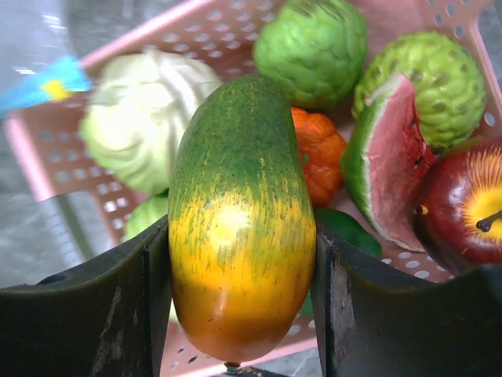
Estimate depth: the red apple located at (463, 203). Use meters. That's 0.133 m.
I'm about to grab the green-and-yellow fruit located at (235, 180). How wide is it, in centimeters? The green-and-yellow fruit located at (235, 180): about 5.4 cm.
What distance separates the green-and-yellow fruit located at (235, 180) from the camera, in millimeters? Close to 106 mm.
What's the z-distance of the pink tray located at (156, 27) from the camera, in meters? Its depth is about 0.172 m.
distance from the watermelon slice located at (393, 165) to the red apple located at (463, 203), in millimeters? Somewhere around 39 mm.
